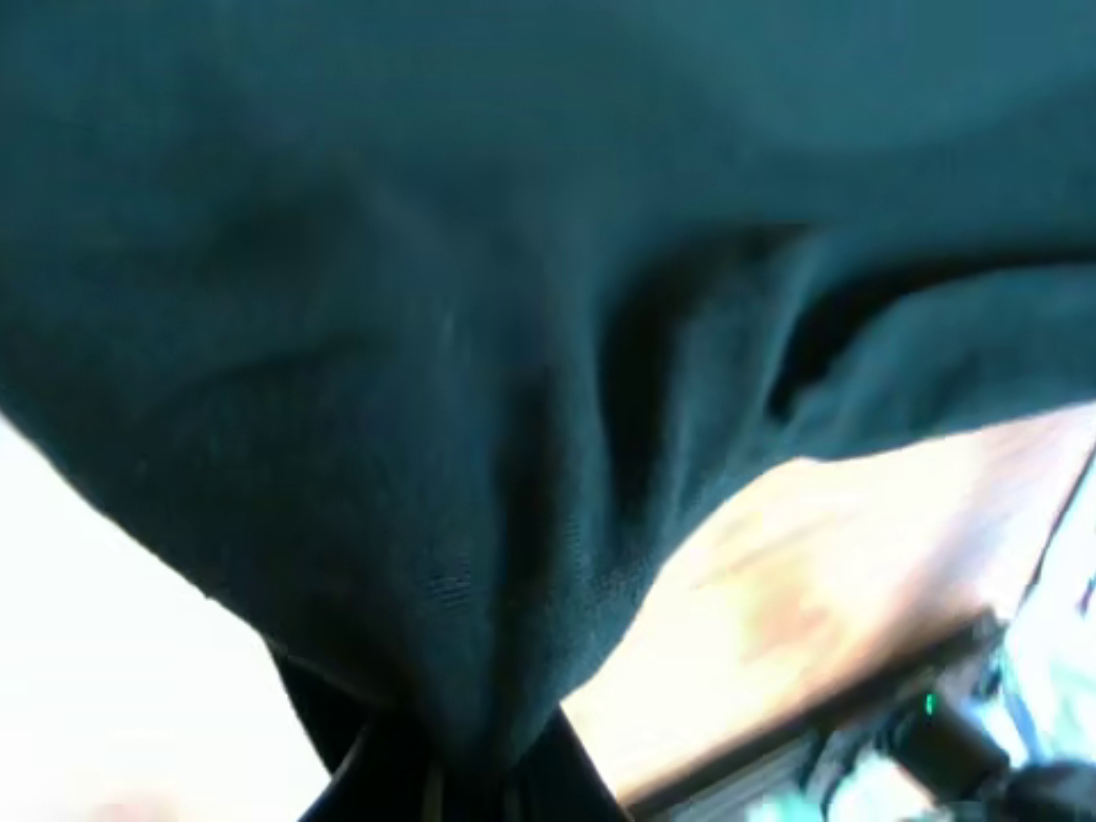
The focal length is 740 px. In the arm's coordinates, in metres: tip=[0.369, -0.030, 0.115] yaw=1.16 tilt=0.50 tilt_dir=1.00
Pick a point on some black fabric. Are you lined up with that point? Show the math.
Black fabric: at (519, 174)
Spot straight below the gripper: (238, 327)
Gap right in the image ≈ 0.077 m
Gap up in the image ≈ 0.031 m
Image right, in the arm's axes = (cos(yaw), sin(yaw)) = (cos(1.16), sin(1.16)) = (0.399, 0.917)
Image up, in the arm's axes = (-sin(yaw), cos(yaw)) = (-0.917, 0.399)
Move = gap right · image right + gap up · image up = 0.077 · (0.399, 0.917) + 0.031 · (-0.917, 0.399) = (0.002, 0.083) m
New position = tip + move = (0.369, -0.030) + (0.002, 0.083) = (0.371, 0.053) m
Distance to move = √(0.002² + 0.083²) = 0.083 m
Lined up (within 0.02 m)? 0.083 ≥ 0.02, so no
